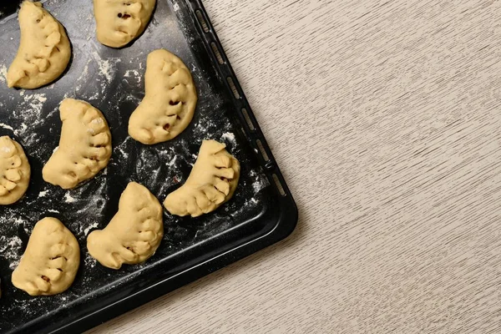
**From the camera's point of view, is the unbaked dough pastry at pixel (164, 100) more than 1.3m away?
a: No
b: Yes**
a

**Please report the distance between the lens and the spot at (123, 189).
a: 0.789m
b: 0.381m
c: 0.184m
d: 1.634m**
a

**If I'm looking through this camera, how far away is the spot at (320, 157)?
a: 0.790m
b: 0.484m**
a

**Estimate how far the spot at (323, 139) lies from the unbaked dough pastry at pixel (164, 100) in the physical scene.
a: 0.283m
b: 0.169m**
b

